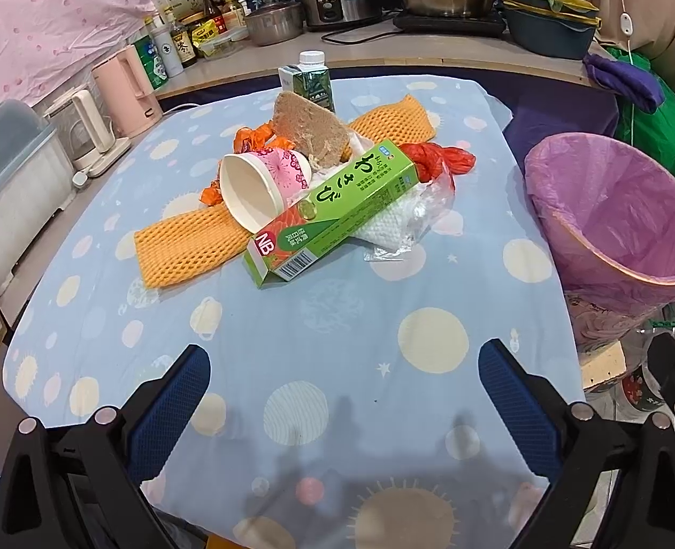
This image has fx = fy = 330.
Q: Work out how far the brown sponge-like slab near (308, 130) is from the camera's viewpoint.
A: About 34.2 cm
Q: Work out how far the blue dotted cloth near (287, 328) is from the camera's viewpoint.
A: About 25.7 cm
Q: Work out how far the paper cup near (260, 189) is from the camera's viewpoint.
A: About 28.3 cm
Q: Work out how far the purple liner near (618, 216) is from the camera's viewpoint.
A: About 34.3 cm
